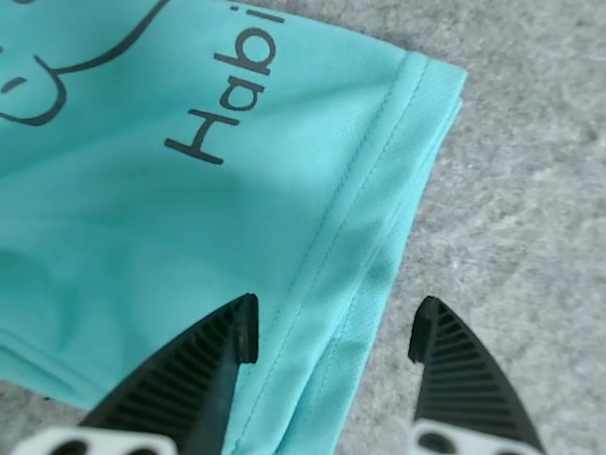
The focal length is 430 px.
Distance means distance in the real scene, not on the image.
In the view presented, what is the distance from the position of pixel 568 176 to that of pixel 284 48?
4.17 inches

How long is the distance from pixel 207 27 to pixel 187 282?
0.269 ft

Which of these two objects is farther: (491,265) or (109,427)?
(491,265)

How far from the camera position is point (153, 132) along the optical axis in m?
0.140

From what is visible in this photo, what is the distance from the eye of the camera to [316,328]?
13.8 cm

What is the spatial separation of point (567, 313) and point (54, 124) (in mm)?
186

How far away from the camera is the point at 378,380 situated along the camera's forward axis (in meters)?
0.153

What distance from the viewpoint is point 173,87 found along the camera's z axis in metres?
0.140

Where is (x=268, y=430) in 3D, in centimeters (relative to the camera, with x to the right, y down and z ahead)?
(-1.0, 6.7, 13.9)

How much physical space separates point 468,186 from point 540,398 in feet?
0.260

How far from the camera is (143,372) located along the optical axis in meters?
0.090

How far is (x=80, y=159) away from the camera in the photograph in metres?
0.141

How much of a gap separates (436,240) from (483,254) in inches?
0.66

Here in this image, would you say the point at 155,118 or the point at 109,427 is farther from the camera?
the point at 155,118

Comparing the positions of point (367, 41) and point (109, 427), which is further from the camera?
point (367, 41)

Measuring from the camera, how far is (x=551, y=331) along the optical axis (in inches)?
5.94

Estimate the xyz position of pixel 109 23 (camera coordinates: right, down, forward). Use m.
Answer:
(-0.062, -0.065, 0.141)

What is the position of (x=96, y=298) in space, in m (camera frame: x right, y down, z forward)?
(-0.066, 0.025, 0.140)

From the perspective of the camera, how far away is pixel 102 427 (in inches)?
3.00

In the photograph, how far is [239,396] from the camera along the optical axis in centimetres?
13.9

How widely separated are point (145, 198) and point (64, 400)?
70mm
